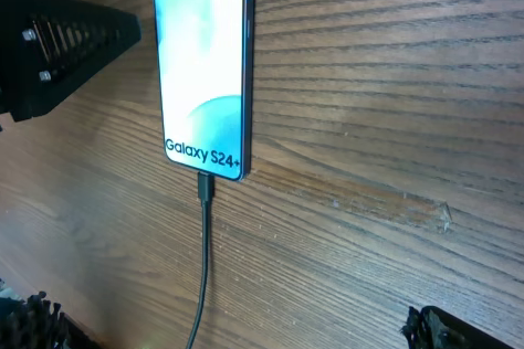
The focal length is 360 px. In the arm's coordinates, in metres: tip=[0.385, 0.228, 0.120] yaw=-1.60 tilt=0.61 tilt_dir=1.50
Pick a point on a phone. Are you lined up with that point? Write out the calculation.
Phone: pixel (205, 21)
Where the gripper would land if it went straight down: (381, 180)
Gap right in the picture ≈ -0.114 m
Gap up in the picture ≈ 0.080 m
Picture right, in the arm's axes = (cos(yaw), sin(yaw)) = (cos(-1.60), sin(-1.60)) = (-0.029, -1.000)
Picture up, in the arm's axes = (-sin(yaw), cos(yaw)) = (1.000, -0.029)
Move = gap right × picture right + gap up × picture up = -0.114 × (-0.029, -1.000) + 0.080 × (1.000, -0.029) = (0.083, 0.112) m
Target = tip + move = (0.385, 0.228) + (0.083, 0.112) = (0.468, 0.340) m
Length of the move = √(0.083² + 0.112²) = 0.139 m
Lined up (within 0.02 m)? 0.139 ≥ 0.02, so no
